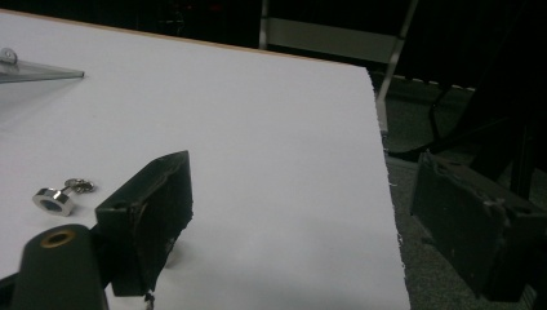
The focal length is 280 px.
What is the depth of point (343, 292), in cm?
13.2
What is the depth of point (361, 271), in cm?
14.1
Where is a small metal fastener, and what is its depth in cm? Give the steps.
Position in the image: (52, 199)
Edges: (46, 210), (77, 178)
Apparent size = sqrt((77 - 46)**2 + (210 - 178)**2) = 45 px
Real size ~ 2.4 cm
Depth = focal length * real size / apparent size = 280 * 2.4 / 45 = 14.9 cm
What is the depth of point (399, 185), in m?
1.074
